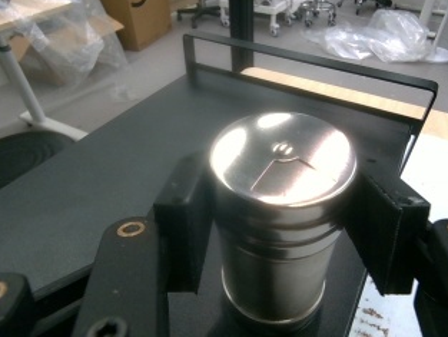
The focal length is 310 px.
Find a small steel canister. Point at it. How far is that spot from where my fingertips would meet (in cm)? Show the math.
Where the fingertips would meet: pixel (273, 186), depth: about 11.4 cm
Small steel canister: pixel (282, 157), depth: about 7.2 cm
Ahead = object depth - fingertip depth = 7.2 - 11.4 = -4.2 cm
Right of the fingertips: about -0.1 cm
Down from the fingertips: about -0.9 cm
Total distance = sqrt(ahead^2 + right^2 + down^2) = sqrt((-4.2)^2 + (-0.1)^2 + (-0.9)^2) = 4.3 cm
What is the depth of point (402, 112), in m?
0.535
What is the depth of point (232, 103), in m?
0.254
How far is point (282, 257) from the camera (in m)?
0.074
